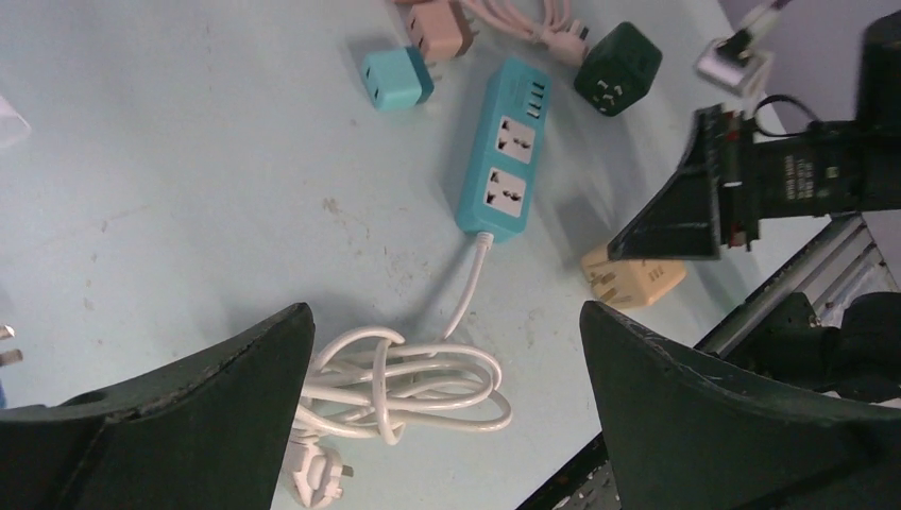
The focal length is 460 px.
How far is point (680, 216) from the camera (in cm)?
31.6
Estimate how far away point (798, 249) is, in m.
0.57
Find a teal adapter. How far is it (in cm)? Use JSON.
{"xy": [495, 199], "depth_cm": 35.9}
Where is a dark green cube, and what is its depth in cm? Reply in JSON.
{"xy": [617, 71], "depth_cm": 42.3}
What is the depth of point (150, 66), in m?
0.30
